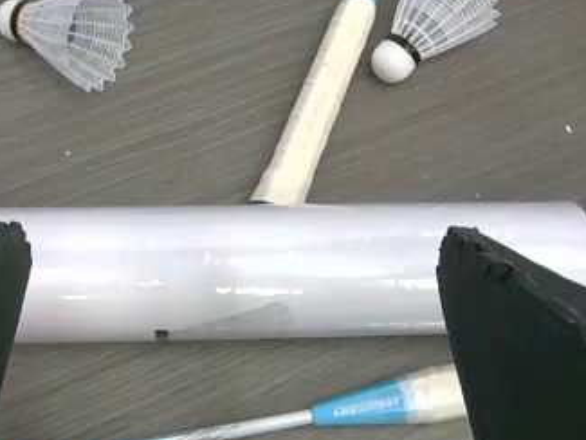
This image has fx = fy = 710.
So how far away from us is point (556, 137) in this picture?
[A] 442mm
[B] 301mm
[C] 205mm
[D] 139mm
A

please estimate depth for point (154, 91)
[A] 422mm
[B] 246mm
A

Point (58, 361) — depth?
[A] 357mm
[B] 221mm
A

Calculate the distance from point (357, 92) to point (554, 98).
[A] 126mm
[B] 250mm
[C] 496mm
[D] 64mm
A

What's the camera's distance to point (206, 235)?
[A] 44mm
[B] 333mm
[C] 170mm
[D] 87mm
B

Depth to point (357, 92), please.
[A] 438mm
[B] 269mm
A

